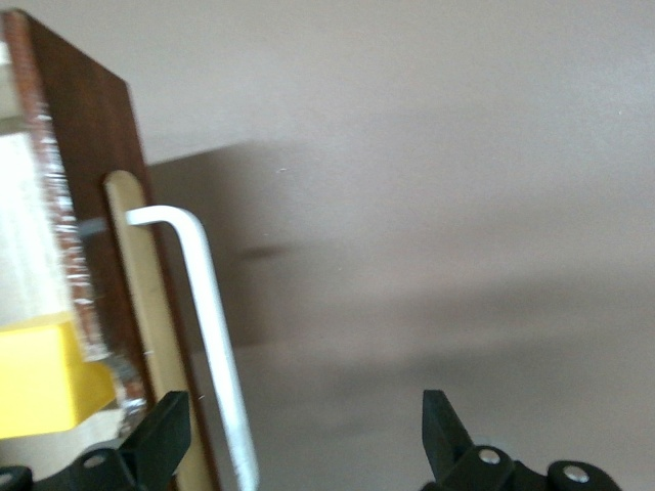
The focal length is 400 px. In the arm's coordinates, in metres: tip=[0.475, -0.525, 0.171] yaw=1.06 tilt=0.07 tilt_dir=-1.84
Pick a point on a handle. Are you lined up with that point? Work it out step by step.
Handle: at (209, 327)
Going straight down, the gripper lands at: (333, 300)
Error right in the image ≈ -0.048 m
Error up in the image ≈ 0.024 m, ignoring height (the point only appears below the landing spot because of the viewpoint)
Image right, in the arm's axes = (cos(yaw), sin(yaw)) = (cos(1.06), sin(1.06)) = (0.489, 0.872)
Image up, in the arm's axes = (-sin(yaw), cos(yaw)) = (-0.872, 0.489)
Move = error right · image right + error up · image up = -0.048 · (0.489, 0.872) + 0.024 · (-0.872, 0.489) = (-0.044, -0.030) m
New position = tip + move = (0.475, -0.525) + (-0.044, -0.030) = (0.431, -0.555) m
Length of the move = √((-0.044)² + (-0.030)²) = 0.053 m
Lined up (within 0.02 m)? 0.053 ≥ 0.02, so no
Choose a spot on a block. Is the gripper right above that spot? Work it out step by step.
Block: at (40, 372)
Going straight down, the gripper lands at: (333, 300)
Error right in the image ≈ -0.125 m
Error up in the image ≈ 0.006 m, ignoring height (the point only appears below the landing spot because of the viewpoint)
Image right, in the arm's axes = (cos(yaw), sin(yaw)) = (cos(1.06), sin(1.06)) = (0.489, 0.872)
Image up, in the arm's axes = (-sin(yaw), cos(yaw)) = (-0.872, 0.489)
Move = error right · image right + error up · image up = -0.125 · (0.489, 0.872) + 0.006 · (-0.872, 0.489) = (-0.066, -0.106) m
New position = tip + move = (0.475, -0.525) + (-0.066, -0.106) = (0.409, -0.631) m
Length of the move = √((-0.066)² + (-0.106)²) = 0.125 m
Lined up (within 0.02 m)? 0.125 ≥ 0.02, so no
